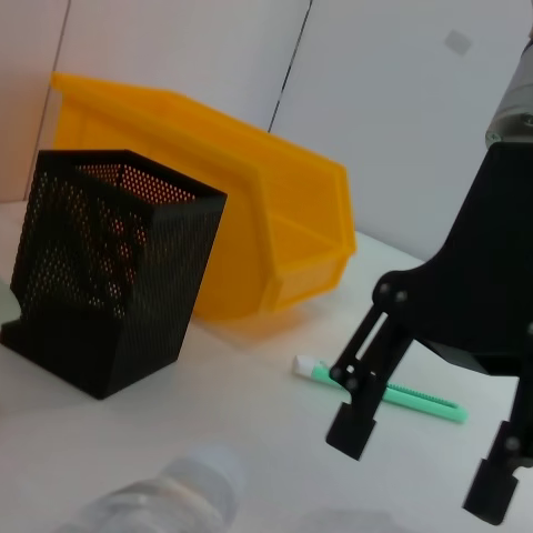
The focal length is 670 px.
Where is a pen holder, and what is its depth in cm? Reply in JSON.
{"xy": [120, 228], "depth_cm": 32.1}
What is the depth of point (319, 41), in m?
0.863
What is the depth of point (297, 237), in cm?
55.0
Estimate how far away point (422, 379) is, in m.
0.509
